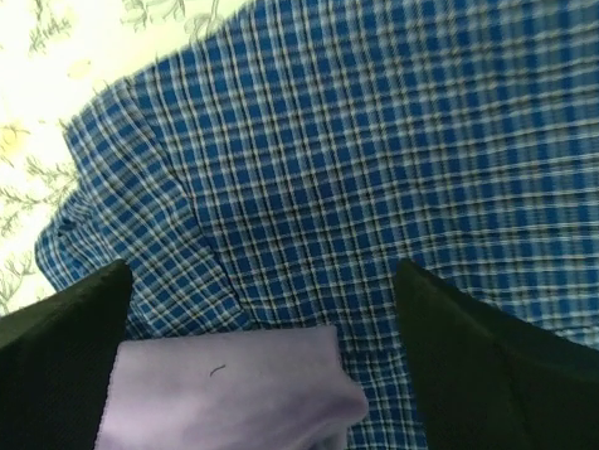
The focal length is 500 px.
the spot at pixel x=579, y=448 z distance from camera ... 0.066m.
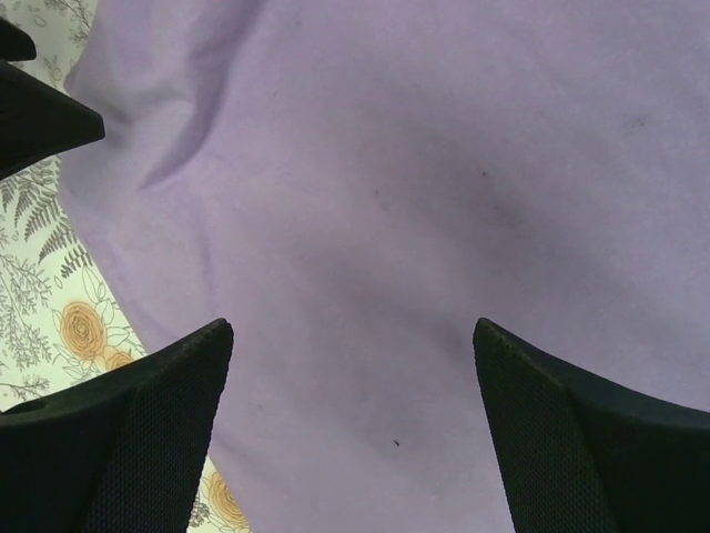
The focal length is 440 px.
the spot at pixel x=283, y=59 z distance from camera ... 0.209m.
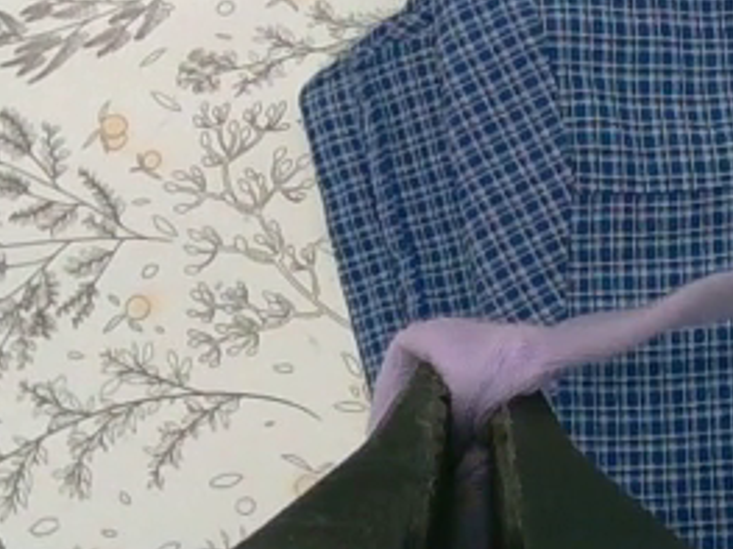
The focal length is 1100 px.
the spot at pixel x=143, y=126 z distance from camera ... 0.415m.
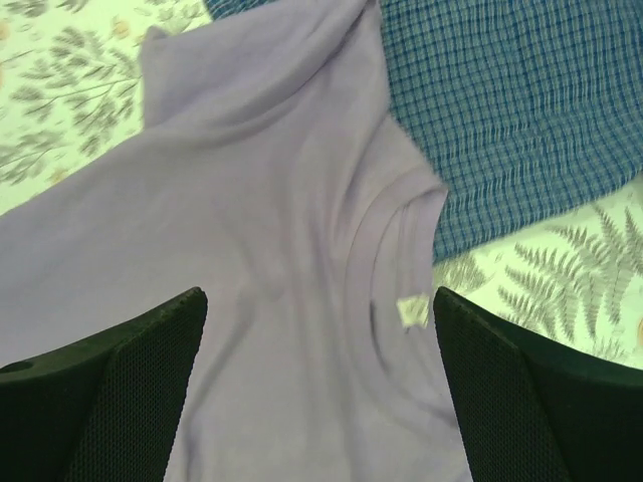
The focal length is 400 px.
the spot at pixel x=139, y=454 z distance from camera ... 0.095m.
